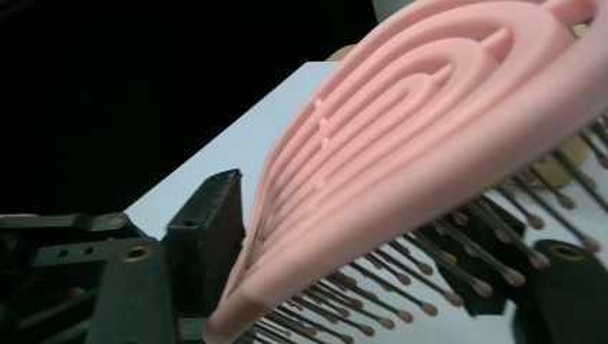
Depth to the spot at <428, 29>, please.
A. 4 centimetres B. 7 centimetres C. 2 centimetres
B.

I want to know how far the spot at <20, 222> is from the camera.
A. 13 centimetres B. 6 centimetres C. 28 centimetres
A.

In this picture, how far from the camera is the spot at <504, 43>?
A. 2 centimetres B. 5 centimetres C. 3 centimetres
B.

